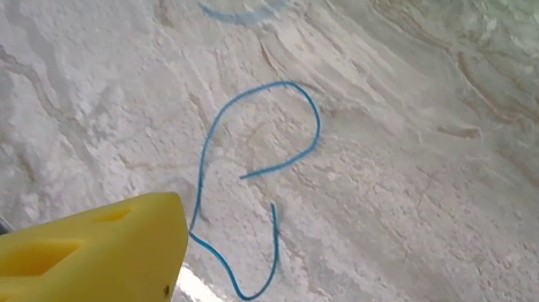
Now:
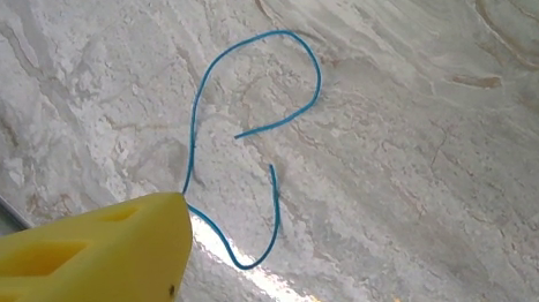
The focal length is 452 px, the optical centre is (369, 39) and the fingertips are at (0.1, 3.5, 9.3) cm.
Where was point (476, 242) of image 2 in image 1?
[455, 279]
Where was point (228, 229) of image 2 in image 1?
[230, 263]
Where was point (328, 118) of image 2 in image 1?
[325, 162]
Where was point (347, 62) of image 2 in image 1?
[344, 112]
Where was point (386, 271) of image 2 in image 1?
out of view
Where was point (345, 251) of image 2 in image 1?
[337, 286]
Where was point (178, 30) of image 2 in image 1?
[191, 78]
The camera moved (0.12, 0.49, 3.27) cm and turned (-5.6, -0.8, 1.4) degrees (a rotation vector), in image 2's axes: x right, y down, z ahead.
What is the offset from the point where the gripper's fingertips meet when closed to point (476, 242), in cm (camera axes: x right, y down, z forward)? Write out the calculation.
Same point in image 1: (455, 279)
Lens distortion: small
Without the rotation = (455, 279) rotated by (5.6, 0.8, -1.4) degrees = (463, 223)
Disparity in y = 223 - 242 = -19 px
Pixels from centre = 223 - 39 = 184 px
Depth = (focal length × move down - pixels from centre × move ahead) / disparity = (452 × 0.49 - 184 × 3.27) / (-19) = (221.48 - 601.68) / (-19) = -380.2 / (-19) = 20.0 cm
Right of the camera = (x - centre x) × depth / focal length = (476 - 369) × 20.0 / 452 = 4.7 cm
Down from the camera = (y - centre y) × depth / focal length = (242 - 39) × 20.0 / 452 = 9.0 cm
From the fingertips = (right, down, depth) - fingertips = (4.7, 9.0, 20.0) - (0.1, 3.5, 9.3) = (4.6, 5.5, 10.7) cm
Would the fingertips close on that exact spot? no
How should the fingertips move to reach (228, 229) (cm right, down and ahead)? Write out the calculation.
Same point in image 1: (230, 263)
Lens distortion: small
Without the rotation = (230, 263) rotated by (5.6, 0.8, -1.4) degrees = (247, 213)
Disparity in x = 247 - 228 = 19 px
Pixels from centre = 247 - 369 = -122 px
Depth = (focal length × move right - pixels from centre × move ahead) / disparity = (452 × 0.12 - (-122) × 3.27) / 19 = (54.24 - (-398.94)) / 19 = 453.18 / 19 = 23.9 cm
Right of the camera = (x - centre x) × depth / focal length = (228 - 369) × 23.9 / 452 = -7.5 cm
Down from the camera = (y - centre y) × depth / focal length = (229 - 39) × 23.9 / 452 = 10.0 cm
From the fingertips = (right, down, depth) - fingertips = (-7.5, 10.0, 23.9) - (0.1, 3.5, 9.3) = (-7.6, 6.5, 14.6) cm
Would the fingertips close on that exact spot? no
